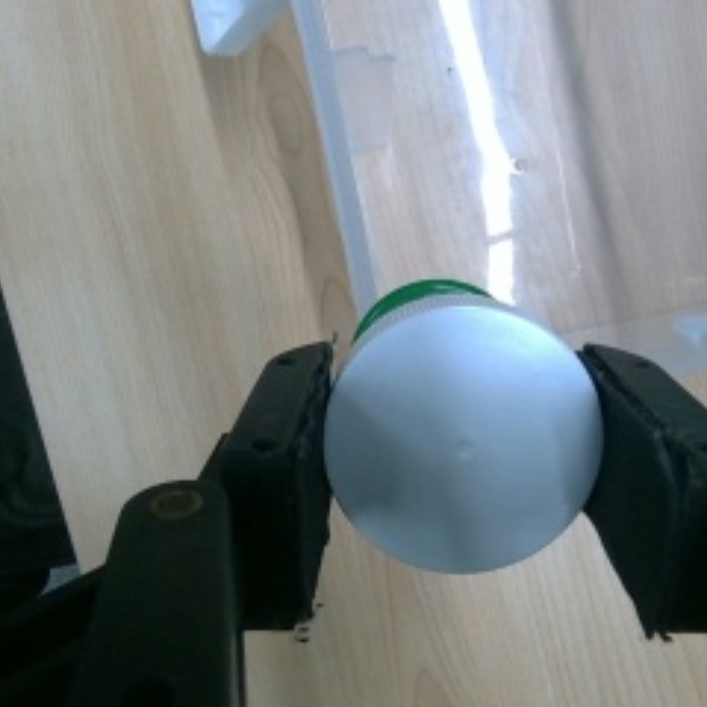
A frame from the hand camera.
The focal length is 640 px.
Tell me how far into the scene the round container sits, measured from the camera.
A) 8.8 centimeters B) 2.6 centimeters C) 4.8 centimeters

A

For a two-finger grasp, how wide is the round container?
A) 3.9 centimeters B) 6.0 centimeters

A

